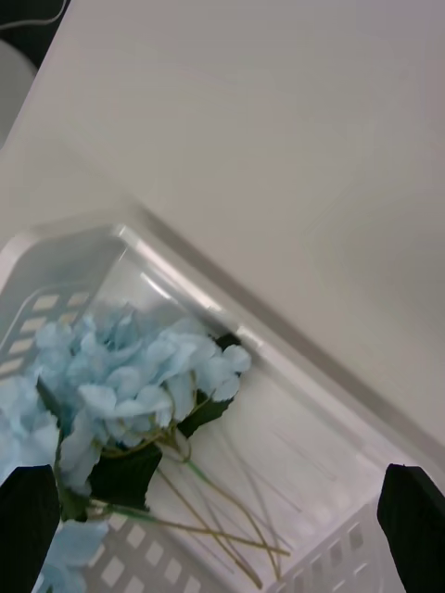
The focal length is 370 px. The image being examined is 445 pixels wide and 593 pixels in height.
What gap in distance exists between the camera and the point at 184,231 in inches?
13.36

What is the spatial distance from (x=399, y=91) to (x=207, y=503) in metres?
0.407

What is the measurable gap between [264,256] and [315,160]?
89 millimetres

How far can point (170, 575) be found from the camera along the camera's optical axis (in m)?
0.356

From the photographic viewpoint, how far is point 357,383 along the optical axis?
31.8 cm

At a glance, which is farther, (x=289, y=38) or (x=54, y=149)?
(x=54, y=149)

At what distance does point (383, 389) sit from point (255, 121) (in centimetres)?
25.4

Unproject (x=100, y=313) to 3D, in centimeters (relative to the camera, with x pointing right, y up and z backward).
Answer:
(-12.1, -1.7, -36.6)

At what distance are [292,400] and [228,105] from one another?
26.4 centimetres

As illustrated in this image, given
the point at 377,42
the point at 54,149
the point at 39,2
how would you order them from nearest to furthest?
the point at 377,42 → the point at 54,149 → the point at 39,2

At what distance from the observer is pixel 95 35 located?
1.093ft

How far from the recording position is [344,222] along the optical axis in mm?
299

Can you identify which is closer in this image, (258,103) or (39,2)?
(258,103)

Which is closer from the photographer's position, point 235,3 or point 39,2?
point 235,3

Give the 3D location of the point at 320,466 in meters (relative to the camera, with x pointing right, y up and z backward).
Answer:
(0.090, -0.153, -0.325)

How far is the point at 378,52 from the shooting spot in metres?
0.273

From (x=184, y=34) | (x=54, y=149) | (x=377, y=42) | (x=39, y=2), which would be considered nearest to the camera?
(x=377, y=42)

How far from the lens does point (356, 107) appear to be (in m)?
0.283

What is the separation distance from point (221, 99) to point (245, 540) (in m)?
0.418

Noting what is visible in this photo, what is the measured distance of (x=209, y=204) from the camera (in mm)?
328

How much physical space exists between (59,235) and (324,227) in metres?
0.210

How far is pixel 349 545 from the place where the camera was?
1.001 feet

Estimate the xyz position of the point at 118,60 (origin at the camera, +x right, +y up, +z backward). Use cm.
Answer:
(-9.4, 21.8, -33.1)
